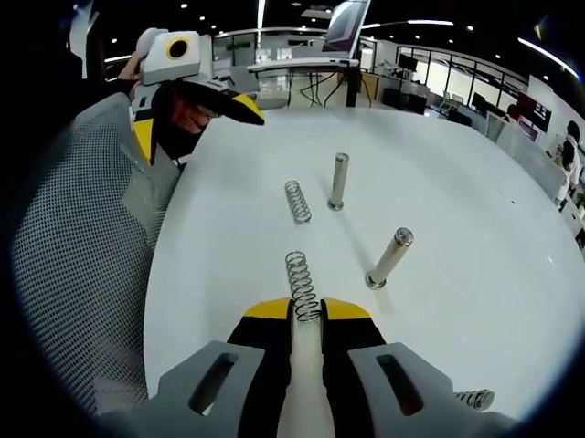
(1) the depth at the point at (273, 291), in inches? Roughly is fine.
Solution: 5
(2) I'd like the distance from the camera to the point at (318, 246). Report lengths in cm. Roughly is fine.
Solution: 16
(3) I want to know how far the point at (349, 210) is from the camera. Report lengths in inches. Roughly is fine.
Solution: 8
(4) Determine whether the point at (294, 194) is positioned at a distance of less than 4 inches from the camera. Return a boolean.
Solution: False
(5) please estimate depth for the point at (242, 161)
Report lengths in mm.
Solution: 268
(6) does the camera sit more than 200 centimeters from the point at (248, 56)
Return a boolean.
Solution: True
